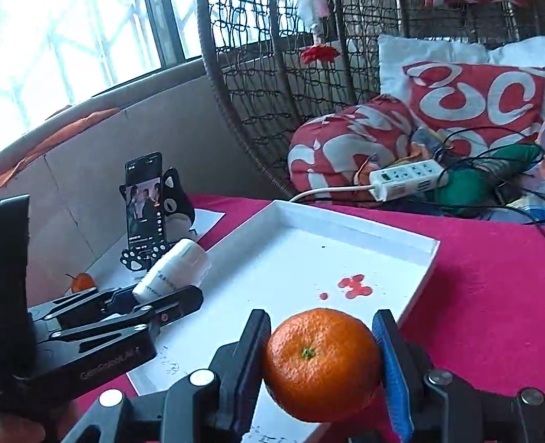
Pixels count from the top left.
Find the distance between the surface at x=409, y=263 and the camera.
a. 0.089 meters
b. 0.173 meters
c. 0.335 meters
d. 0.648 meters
c
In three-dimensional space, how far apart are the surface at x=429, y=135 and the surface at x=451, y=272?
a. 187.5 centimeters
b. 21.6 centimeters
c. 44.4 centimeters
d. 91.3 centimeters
c
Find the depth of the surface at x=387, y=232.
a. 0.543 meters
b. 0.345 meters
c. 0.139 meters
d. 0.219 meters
b
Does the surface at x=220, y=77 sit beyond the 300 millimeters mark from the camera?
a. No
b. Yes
b
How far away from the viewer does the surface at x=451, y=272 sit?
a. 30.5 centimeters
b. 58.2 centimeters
a
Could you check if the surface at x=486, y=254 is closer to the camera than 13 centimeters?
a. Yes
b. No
b
